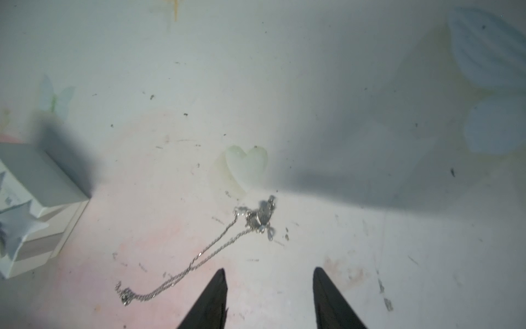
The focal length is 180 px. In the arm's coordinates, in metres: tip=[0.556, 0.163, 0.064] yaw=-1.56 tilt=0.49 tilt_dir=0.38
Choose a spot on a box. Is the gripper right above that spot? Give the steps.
Box: pixel (57, 200)
Spot straight below the gripper: (278, 241)
Offset right in the picture ≈ -0.172 m
Offset up in the picture ≈ 0.027 m
Picture right, in the arm's axes = (cos(yaw), sin(yaw)) = (cos(-1.56), sin(-1.56)) = (0.011, -1.000)
Picture up, in the arm's axes = (-sin(yaw), cos(yaw)) = (1.000, 0.011)
Move = offset right × picture right + offset up × picture up = -0.172 × (0.011, -1.000) + 0.027 × (1.000, 0.011) = (0.025, 0.172) m
Target = tip + move = (0.556, 0.163) + (0.025, 0.172) = (0.581, 0.335) m
Length of the move = √(0.025² + 0.172²) = 0.174 m
Lined up (within 0.02 m)? 0.174 ≥ 0.02, so no
